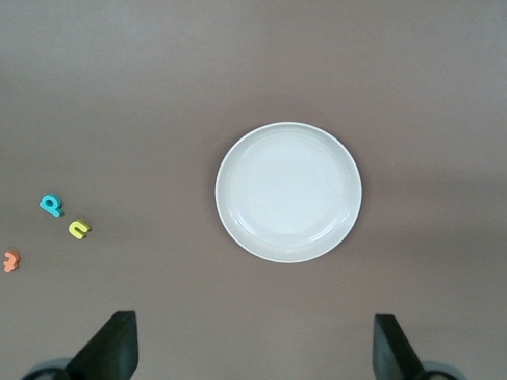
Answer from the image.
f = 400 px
left or right of the jaws: the bare beige plate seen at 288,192
A. right B. left
A

Say the depth of the bare beige plate.
A. 568 millimetres B. 954 millimetres C. 1603 millimetres D. 2693 millimetres
A

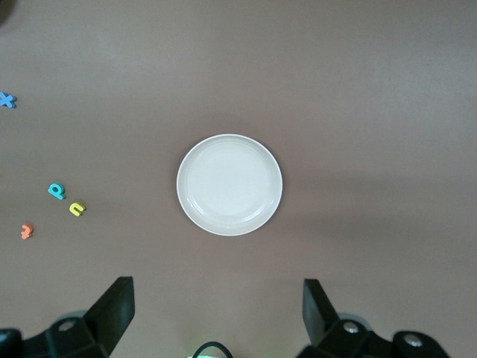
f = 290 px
Say the depth of the beige plate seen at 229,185.
A. 563 millimetres B. 316 millimetres
A

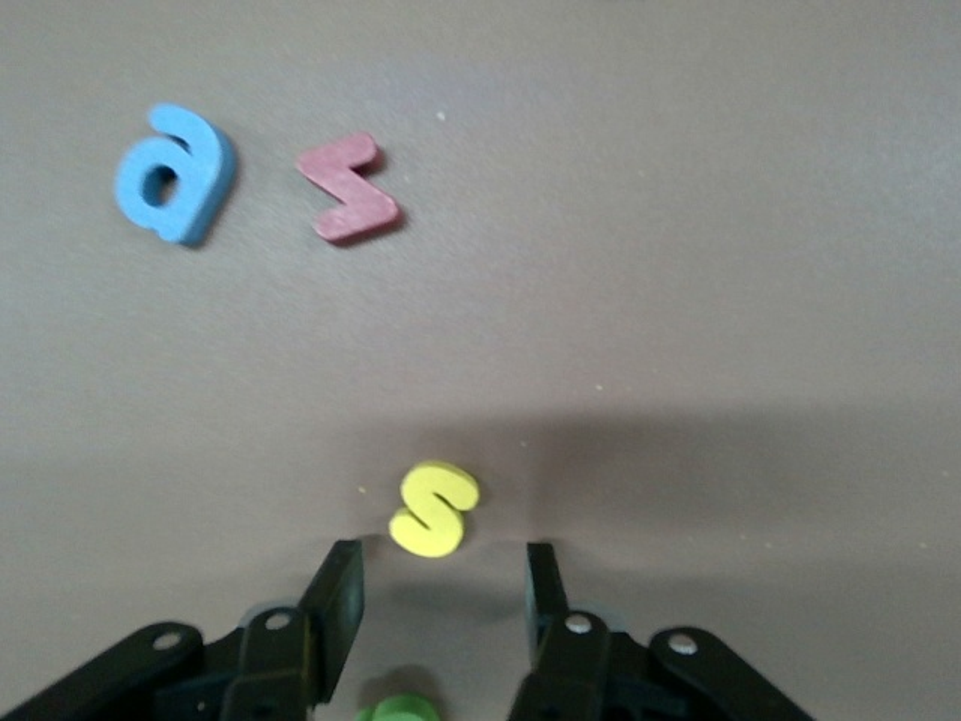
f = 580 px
Say the depth of the blue letter seen at 173,171.
A. 77 millimetres B. 340 millimetres C. 162 millimetres D. 714 millimetres
C

